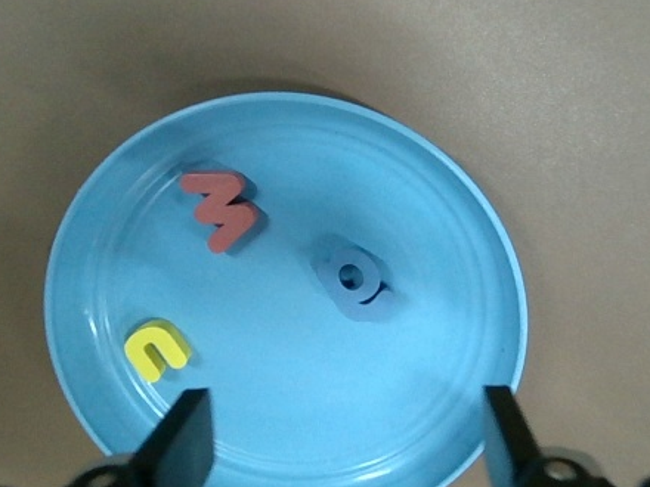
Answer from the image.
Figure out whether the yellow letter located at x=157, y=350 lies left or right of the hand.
Left
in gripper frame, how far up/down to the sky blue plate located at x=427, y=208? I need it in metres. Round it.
0.05 metres up
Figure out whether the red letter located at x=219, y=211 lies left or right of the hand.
Left
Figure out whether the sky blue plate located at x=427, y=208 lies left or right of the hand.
Right
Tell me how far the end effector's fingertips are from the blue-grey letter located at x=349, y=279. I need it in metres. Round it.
0.09 metres
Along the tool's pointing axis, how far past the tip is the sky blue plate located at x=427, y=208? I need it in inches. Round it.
3 inches
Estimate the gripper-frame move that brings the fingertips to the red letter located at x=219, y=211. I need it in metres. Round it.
0.06 metres left, 0.04 metres up, 0.08 metres forward
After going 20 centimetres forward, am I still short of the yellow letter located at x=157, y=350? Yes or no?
No
